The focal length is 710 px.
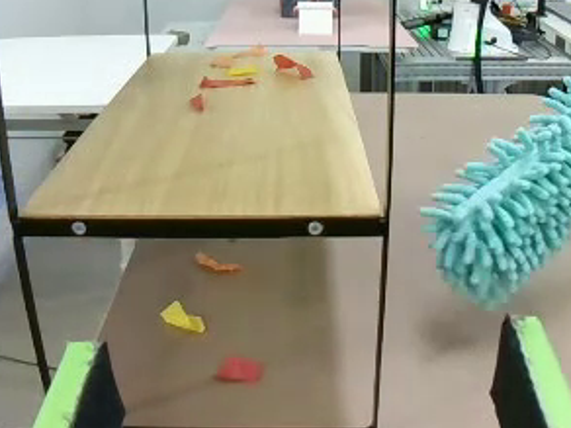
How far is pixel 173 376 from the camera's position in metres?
0.502

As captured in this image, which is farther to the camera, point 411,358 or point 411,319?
point 411,319

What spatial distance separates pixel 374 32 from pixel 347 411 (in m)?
1.863

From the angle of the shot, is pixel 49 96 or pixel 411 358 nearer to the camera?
pixel 411 358

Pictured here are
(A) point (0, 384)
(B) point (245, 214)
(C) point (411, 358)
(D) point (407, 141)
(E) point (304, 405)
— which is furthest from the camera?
(A) point (0, 384)

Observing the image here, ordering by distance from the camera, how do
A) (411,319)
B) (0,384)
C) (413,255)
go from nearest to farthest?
(411,319) → (413,255) → (0,384)

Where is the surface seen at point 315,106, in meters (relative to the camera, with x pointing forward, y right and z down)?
(0.550, 0.024, -0.084)

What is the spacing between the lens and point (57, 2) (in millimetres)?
3020

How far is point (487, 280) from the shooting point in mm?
510

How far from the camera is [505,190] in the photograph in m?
0.502

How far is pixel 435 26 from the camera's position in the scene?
7.827ft

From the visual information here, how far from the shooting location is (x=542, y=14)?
240.6 centimetres

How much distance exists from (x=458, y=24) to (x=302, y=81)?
1.559 m

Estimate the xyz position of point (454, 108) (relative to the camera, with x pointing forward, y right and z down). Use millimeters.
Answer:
(1076, 265, -161)

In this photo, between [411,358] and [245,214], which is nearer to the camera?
[245,214]

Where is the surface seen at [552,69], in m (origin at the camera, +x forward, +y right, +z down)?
(2.020, 0.816, -0.423)

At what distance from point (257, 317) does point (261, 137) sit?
0.164 metres

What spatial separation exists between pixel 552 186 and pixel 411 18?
2194 millimetres

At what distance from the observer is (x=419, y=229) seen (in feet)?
2.339

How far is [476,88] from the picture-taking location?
200.6cm

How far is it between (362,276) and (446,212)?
14.0 centimetres

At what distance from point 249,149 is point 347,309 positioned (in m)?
0.191

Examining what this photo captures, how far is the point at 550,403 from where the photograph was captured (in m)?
0.111
